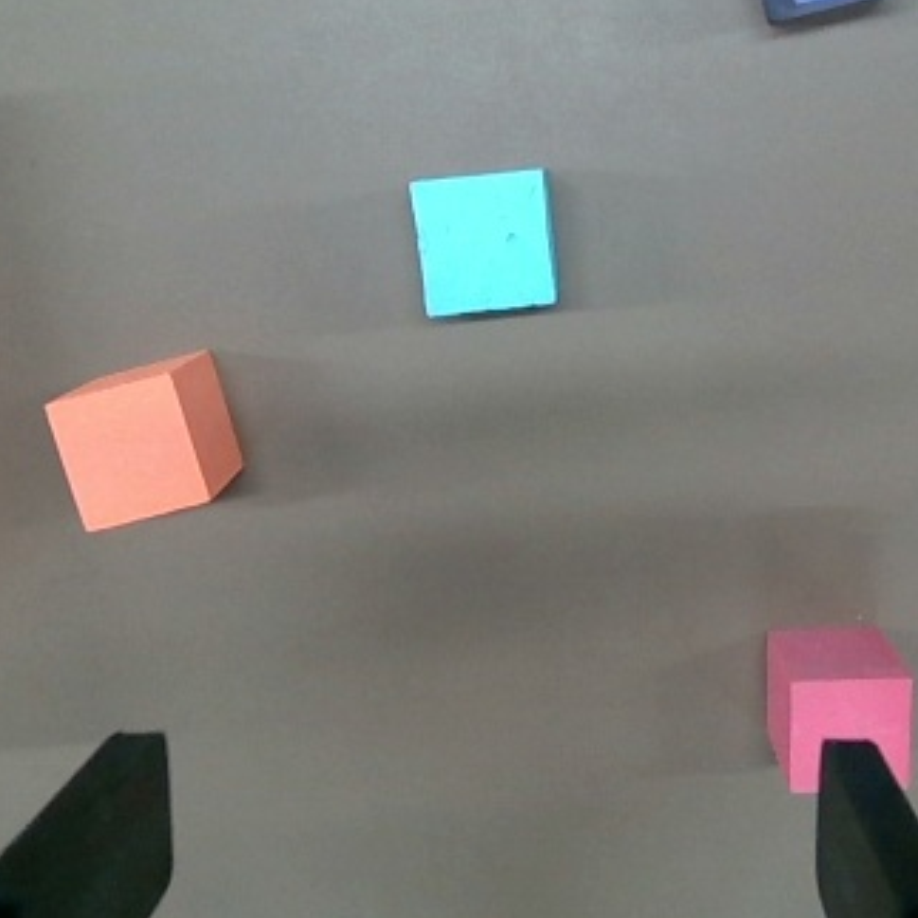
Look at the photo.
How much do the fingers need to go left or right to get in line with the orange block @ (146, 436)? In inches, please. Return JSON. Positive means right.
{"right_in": -7}
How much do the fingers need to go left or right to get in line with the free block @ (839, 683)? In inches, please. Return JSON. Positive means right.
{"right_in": 5}
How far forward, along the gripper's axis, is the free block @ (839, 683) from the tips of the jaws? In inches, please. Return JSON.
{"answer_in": 14}
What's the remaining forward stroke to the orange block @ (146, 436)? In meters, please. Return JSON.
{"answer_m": 0.33}
